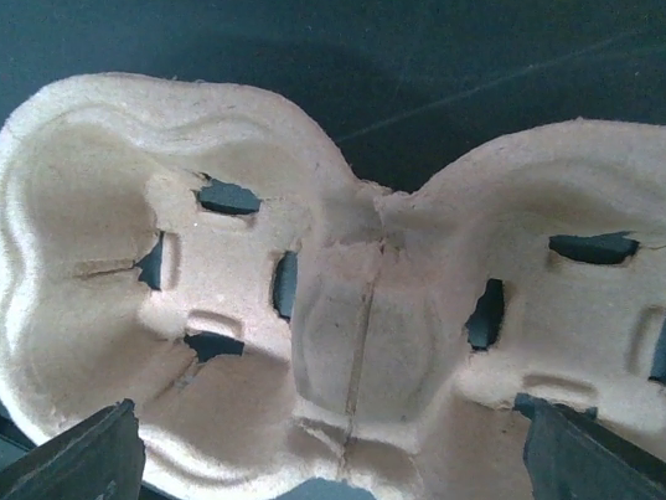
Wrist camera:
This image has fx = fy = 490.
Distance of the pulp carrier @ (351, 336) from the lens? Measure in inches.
Its depth is about 4.1 in.
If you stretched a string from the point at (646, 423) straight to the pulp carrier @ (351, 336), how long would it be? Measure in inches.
Around 3.8 in, point to point.
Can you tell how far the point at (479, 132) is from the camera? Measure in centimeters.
Around 13.8 cm.
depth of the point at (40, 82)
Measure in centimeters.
About 16.6 cm from the camera.
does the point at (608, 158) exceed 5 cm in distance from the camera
Yes
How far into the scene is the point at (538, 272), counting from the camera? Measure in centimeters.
Estimated at 13.8 cm.
